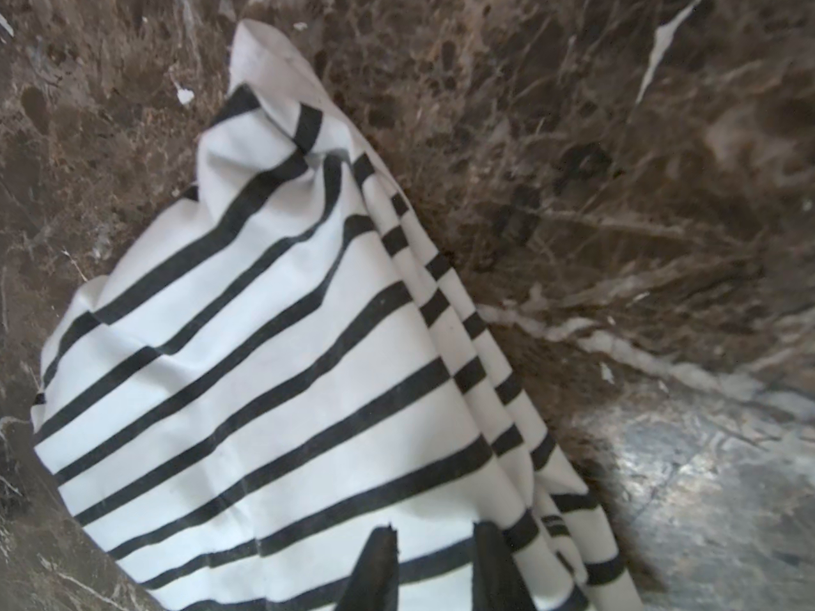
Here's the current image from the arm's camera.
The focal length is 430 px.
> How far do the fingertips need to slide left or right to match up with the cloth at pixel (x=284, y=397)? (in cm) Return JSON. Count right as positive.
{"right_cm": -5}
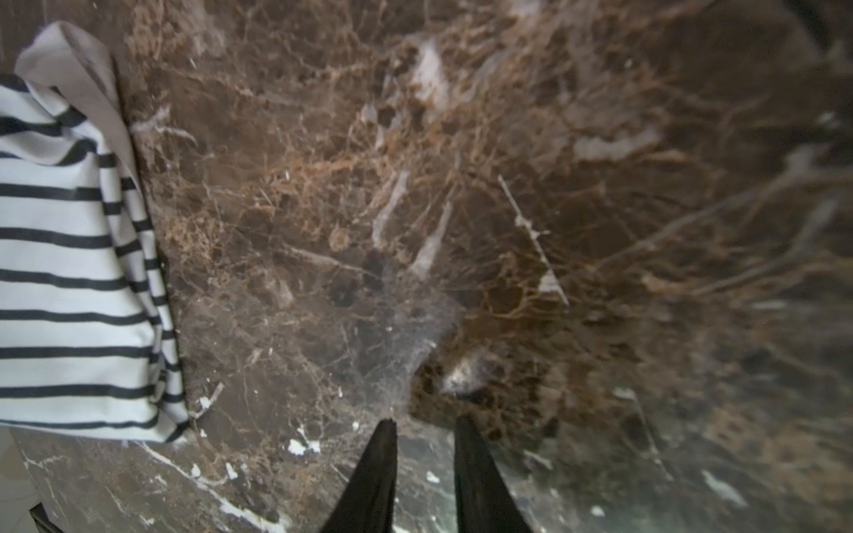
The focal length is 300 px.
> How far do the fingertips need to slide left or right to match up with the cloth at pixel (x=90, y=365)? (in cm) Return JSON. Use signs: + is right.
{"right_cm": -17}
